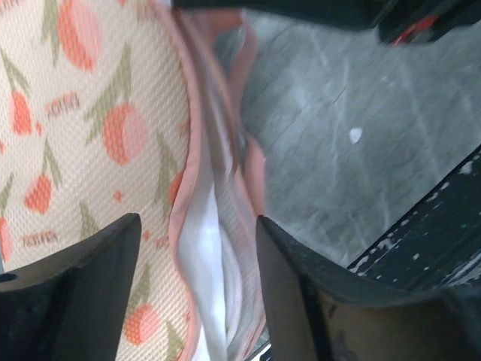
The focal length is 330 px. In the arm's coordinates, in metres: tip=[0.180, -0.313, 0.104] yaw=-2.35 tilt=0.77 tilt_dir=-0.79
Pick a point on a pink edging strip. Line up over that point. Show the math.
Pink edging strip: at (192, 162)
Going straight down, the gripper lands at: (200, 204)
Error right in the image ≈ -0.003 m
Error up in the image ≈ 0.025 m
Image right, in the arm's axes = (cos(yaw), sin(yaw)) = (cos(-2.35), sin(-2.35)) = (-0.703, -0.711)
Image up, in the arm's axes = (-sin(yaw), cos(yaw)) = (0.711, -0.703)
Move = error right · image right + error up · image up = -0.003 · (-0.703, -0.711) + 0.025 · (0.711, -0.703) = (0.020, -0.015) m
Target = tip + move = (0.180, -0.313) + (0.020, -0.015) = (0.200, -0.328) m
Length of the move = √(0.020² + (-0.015)²) = 0.025 m
Lined up already (within 0.02 m)? 0.025 ≥ 0.02, so no
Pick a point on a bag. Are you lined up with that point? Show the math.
Bag: at (95, 95)
Going straight down, the gripper lands at: (200, 204)
Error right in the image ≈ -0.048 m
Error up in the image ≈ 0.057 m
Image right, in the arm's axes = (cos(yaw), sin(yaw)) = (cos(-2.35), sin(-2.35)) = (-0.703, -0.711)
Image up, in the arm's axes = (-sin(yaw), cos(yaw)) = (0.711, -0.703)
Move = error right · image right + error up · image up = -0.048 · (-0.703, -0.711) + 0.057 · (0.711, -0.703) = (0.074, -0.006) m
Target = tip + move = (0.180, -0.313) + (0.074, -0.006) = (0.254, -0.319) m
Length of the move = √(0.074² + (-0.006)²) = 0.074 m
Lined up (within 0.02 m)? 0.074 ≥ 0.02, so no
